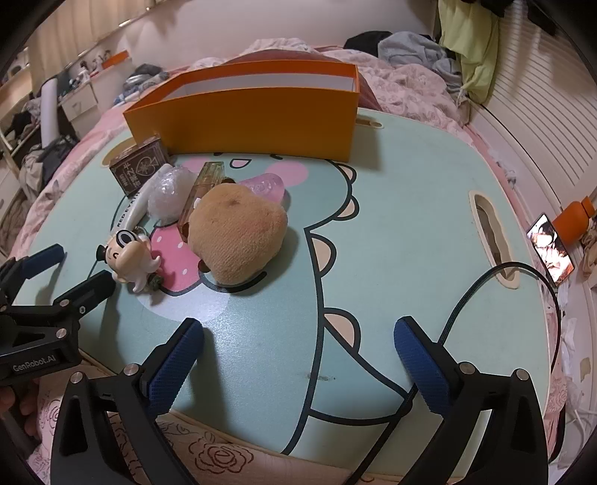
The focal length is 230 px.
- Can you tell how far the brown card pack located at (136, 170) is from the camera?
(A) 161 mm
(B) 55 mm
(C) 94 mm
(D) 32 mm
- A
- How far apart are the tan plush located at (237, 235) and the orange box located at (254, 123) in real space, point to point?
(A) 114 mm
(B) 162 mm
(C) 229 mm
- A
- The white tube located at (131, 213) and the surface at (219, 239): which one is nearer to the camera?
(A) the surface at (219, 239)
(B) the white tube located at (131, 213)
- A
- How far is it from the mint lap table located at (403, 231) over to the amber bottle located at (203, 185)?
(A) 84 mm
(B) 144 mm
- B
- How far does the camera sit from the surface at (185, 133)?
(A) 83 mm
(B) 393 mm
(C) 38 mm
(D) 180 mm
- D
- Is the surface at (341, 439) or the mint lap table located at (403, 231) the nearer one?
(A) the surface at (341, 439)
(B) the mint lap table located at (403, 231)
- A
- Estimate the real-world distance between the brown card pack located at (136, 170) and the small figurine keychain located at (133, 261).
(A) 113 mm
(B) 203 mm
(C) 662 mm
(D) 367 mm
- A
